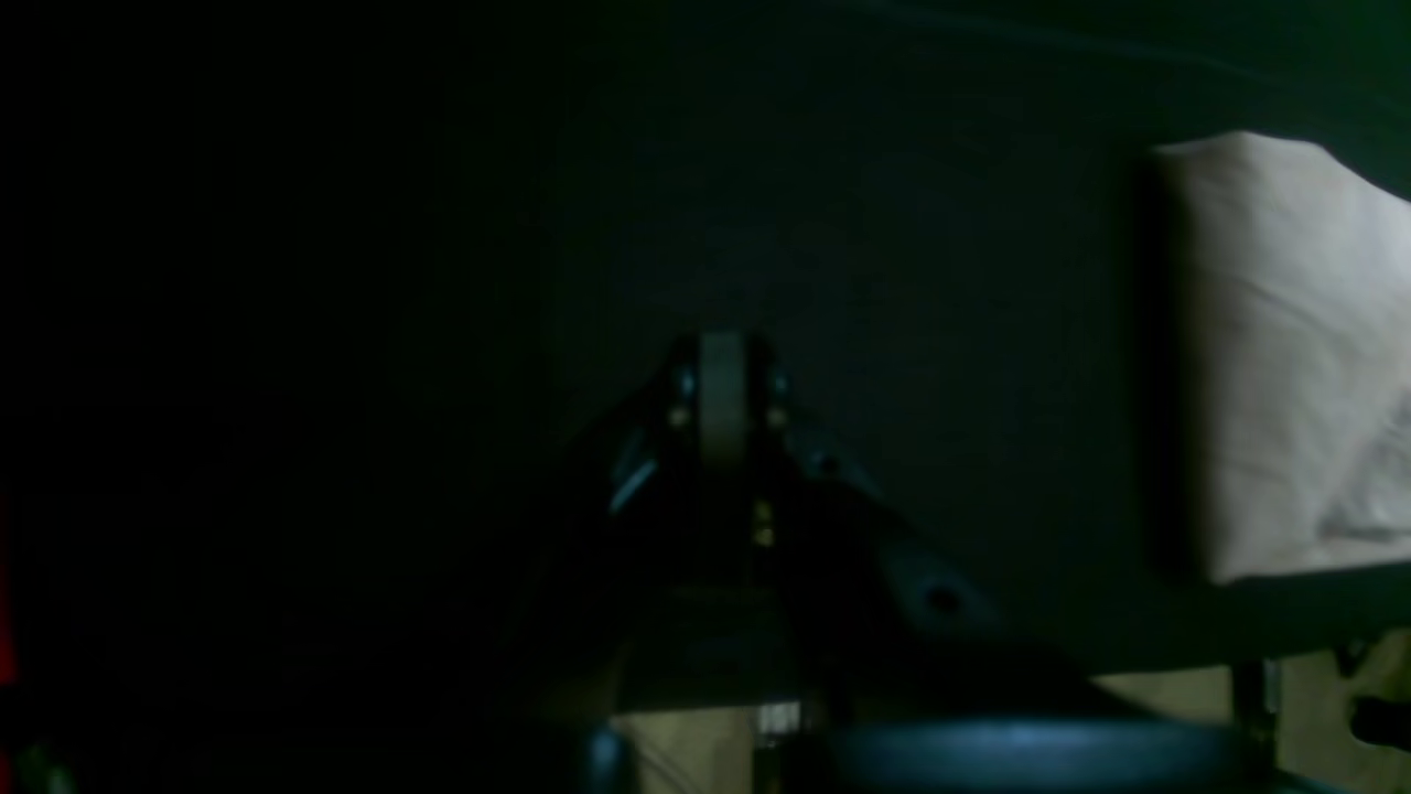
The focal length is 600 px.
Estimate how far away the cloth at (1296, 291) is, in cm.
24.2
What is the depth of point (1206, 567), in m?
0.222
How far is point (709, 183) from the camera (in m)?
0.192
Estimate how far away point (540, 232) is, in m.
0.177
